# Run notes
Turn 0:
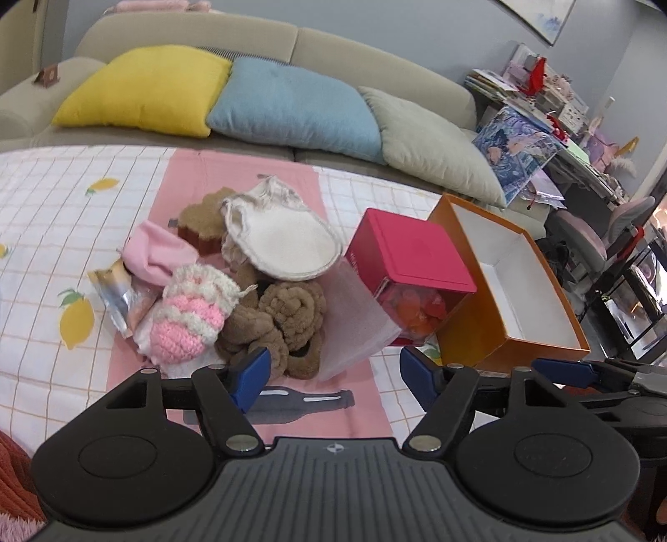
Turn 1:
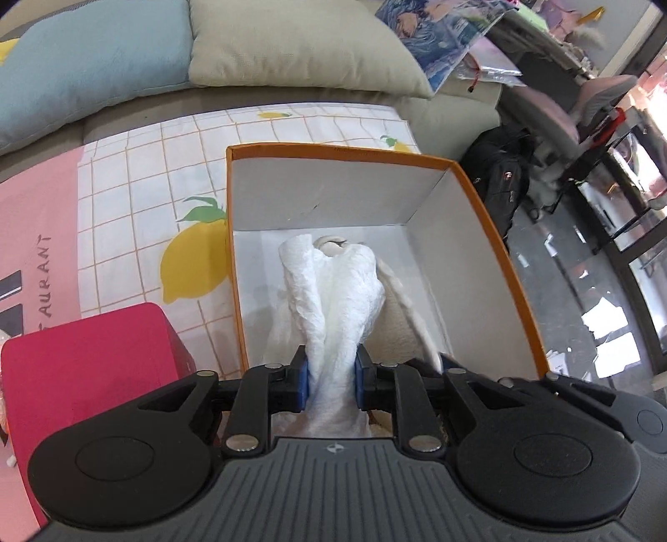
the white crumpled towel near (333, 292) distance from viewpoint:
5 in
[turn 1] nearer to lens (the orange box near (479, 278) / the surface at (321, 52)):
the orange box near (479, 278)
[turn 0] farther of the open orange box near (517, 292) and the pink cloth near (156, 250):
the open orange box
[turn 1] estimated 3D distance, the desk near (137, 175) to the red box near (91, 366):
10 in
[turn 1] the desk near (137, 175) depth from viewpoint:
11 in
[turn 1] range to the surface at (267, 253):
12 in
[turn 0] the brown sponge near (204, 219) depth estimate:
15 in
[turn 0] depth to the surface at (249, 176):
21 in
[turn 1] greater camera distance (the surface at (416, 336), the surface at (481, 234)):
the surface at (481, 234)
